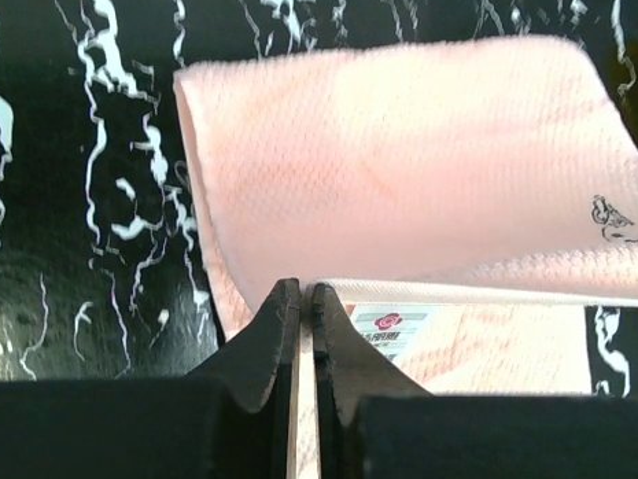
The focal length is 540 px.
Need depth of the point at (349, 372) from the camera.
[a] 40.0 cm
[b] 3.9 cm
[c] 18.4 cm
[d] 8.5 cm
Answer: d
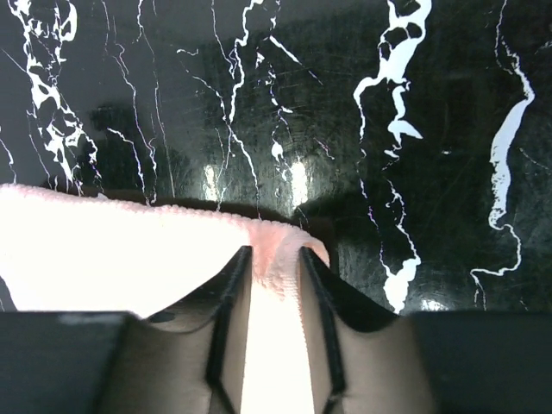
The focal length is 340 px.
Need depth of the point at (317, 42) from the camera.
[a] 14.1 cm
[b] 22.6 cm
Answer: a
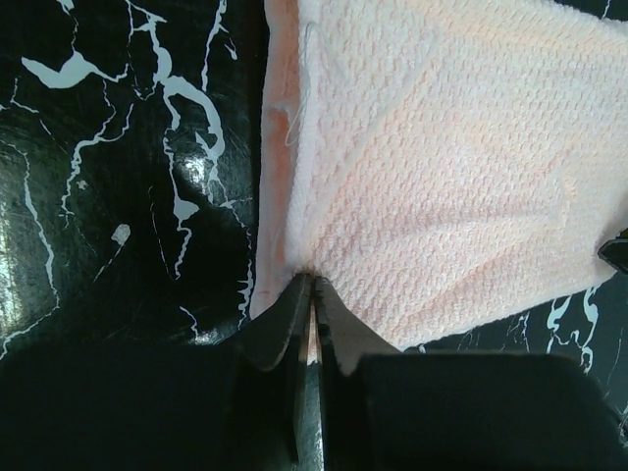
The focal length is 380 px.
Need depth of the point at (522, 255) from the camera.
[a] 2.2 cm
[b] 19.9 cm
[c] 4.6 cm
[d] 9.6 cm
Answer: b
